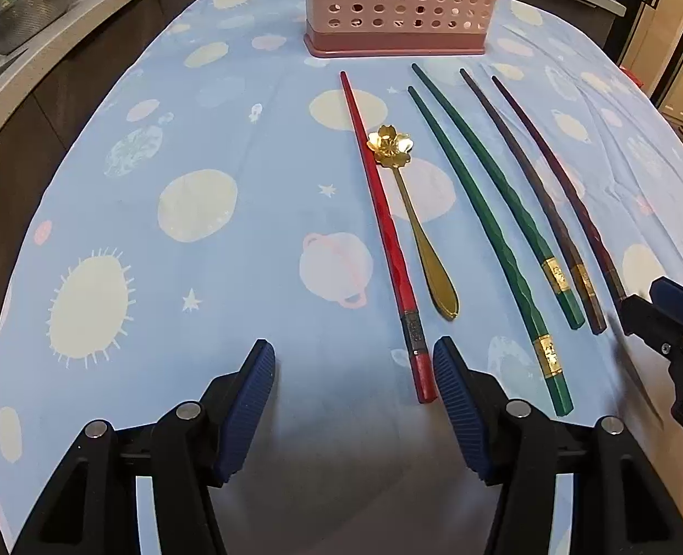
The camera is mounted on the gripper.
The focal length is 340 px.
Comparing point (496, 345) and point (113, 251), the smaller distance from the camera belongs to point (496, 345).
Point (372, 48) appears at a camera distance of 9.8 inches.
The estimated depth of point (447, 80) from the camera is 9.3 inches.
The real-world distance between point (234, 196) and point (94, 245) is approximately 3.7 inches.
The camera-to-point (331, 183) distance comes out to 7.1 inches.
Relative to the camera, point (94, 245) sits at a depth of 6.4 inches.
